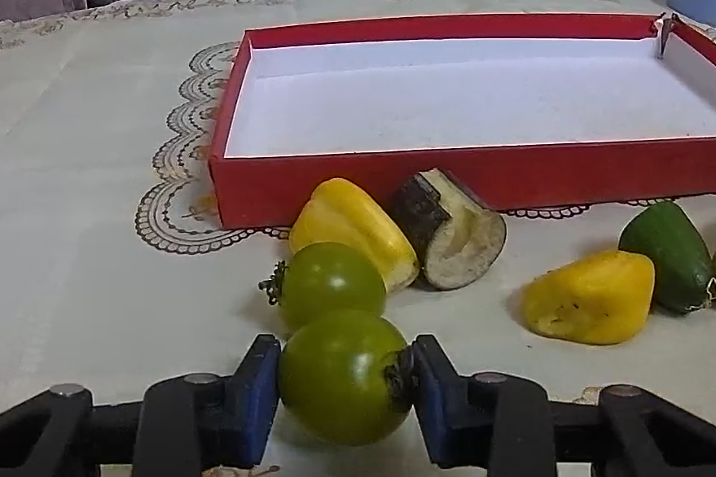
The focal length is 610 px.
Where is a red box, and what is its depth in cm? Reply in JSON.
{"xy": [542, 111], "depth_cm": 34.5}
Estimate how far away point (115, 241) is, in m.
0.257
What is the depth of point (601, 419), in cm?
9.1
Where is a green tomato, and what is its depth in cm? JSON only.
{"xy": [339, 383], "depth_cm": 13.0}
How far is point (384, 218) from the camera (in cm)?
21.5
